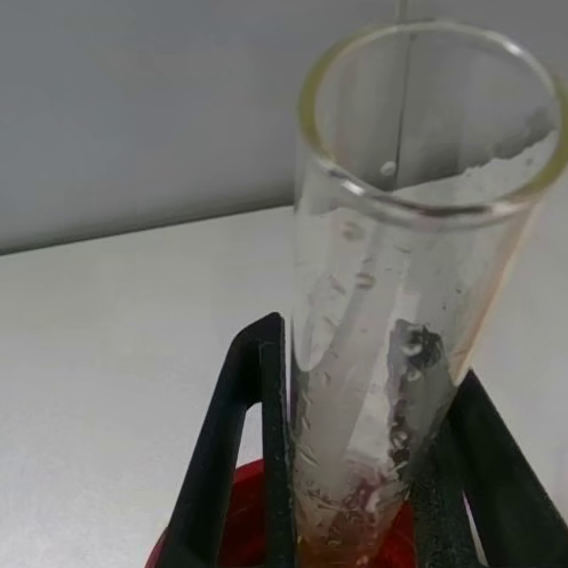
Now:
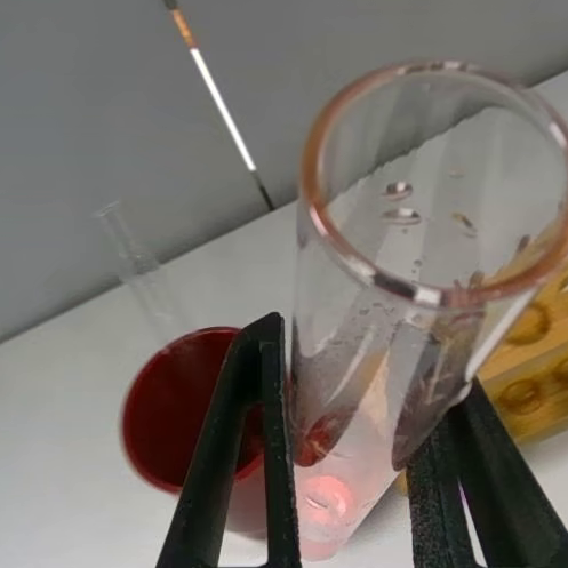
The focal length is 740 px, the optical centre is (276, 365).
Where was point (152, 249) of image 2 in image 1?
[200, 191]
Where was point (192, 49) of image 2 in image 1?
out of view
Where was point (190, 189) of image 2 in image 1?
[294, 121]
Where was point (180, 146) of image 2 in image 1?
[309, 52]
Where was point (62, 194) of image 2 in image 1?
[88, 74]
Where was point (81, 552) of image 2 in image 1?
out of view
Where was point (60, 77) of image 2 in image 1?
out of view
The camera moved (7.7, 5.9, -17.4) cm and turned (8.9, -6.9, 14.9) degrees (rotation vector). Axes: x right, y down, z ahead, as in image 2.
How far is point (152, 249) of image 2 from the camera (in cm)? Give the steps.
Match in image 1: (200, 191)
Lens distortion: small
With the camera's turn undone = (200, 191) rotated by (-8.9, 6.9, -14.9) degrees = (263, 322)
Parallax in x = 263 − 152 = 111 px
Pixels from centre = 263 − 276 = -13 px
Depth = (focal length × move right − pixels from centre × move ahead) ÷ parallax = (740 × 7.7 − (-13) × (-17.4)) ÷ 111 = (5698 − 226.2) ÷ 111 = 5471.8 ÷ 111 = 49.3 cm
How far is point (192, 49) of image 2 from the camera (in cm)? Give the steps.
Match in image 1: out of view, so can't triangulate
Depth by eye ≈ 39.8 cm
